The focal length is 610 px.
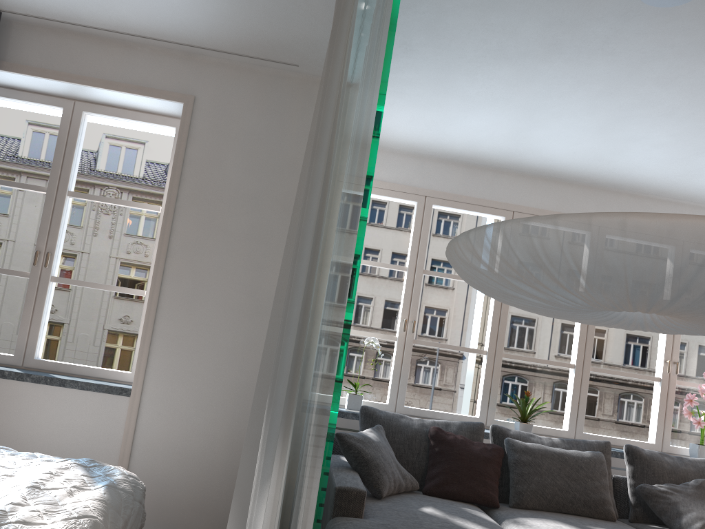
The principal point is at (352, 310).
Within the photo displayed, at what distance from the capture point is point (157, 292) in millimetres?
3458

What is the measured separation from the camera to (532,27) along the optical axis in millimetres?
2817

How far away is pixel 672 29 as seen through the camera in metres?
2.68

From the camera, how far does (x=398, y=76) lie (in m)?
3.47

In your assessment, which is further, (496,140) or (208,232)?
(496,140)

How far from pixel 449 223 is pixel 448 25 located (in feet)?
189

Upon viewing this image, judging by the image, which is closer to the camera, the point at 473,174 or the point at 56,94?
the point at 56,94

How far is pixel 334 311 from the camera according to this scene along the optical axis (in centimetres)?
95

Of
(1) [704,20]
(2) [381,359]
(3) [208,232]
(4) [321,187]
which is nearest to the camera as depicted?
(4) [321,187]

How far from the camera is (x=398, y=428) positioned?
12.6 ft

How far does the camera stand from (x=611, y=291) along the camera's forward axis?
1.87 meters

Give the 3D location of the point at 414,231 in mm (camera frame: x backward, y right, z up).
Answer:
(-4594, 470, 597)

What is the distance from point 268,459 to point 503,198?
3522 millimetres

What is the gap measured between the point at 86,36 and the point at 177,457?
249cm

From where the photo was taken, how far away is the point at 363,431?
360 cm

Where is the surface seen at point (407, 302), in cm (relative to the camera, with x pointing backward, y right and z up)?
(-455, 41, 6)

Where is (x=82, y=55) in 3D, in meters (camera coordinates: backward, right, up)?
(-3.54, -1.57, 1.48)

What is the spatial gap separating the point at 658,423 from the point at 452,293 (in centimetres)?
5447

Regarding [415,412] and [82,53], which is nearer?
[82,53]

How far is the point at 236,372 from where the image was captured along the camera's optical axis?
11.4 ft

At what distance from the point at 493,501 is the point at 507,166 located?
2480 millimetres

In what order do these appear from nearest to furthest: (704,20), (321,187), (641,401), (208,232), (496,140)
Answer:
(321,187)
(704,20)
(208,232)
(496,140)
(641,401)

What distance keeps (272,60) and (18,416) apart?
2457 mm
